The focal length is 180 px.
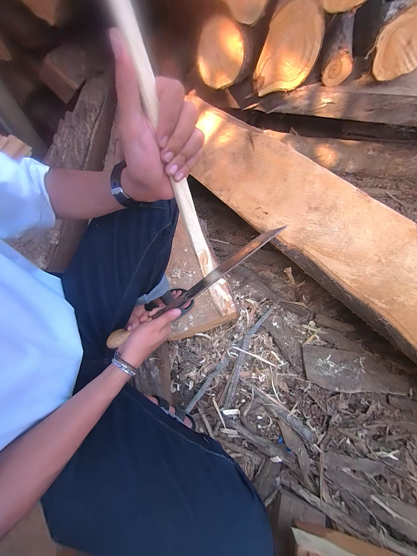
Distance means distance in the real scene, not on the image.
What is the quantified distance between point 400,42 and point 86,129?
1.42 metres

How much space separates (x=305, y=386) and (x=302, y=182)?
72.1 centimetres

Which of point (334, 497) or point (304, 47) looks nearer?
point (334, 497)

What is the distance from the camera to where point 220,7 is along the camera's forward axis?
0.72 metres

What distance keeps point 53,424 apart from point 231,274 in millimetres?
746

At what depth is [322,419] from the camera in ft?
2.04

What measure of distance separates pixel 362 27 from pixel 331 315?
44.46 inches

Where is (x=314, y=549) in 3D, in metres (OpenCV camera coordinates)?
(0.238, 0.607, 0.411)

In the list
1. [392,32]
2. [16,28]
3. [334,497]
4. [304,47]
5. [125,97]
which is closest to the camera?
[125,97]

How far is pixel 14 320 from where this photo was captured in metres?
0.26

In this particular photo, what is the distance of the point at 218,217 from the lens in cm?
114.5

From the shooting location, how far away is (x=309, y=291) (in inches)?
33.91

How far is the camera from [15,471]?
221mm

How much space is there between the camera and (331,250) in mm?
600

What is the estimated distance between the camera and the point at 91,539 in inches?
9.57

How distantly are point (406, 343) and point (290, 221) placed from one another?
0.50 meters

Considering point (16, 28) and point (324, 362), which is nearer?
point (324, 362)

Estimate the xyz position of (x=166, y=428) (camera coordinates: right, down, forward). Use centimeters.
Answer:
(-7.1, 25.7, 31.5)

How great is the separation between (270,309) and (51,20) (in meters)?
2.10

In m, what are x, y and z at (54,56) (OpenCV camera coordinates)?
(-1.061, -1.528, 1.269)

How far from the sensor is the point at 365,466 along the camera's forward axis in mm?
553

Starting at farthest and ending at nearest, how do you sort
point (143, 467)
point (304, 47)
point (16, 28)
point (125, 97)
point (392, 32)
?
point (16, 28) > point (304, 47) > point (392, 32) > point (143, 467) > point (125, 97)

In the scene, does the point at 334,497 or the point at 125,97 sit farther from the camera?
the point at 334,497
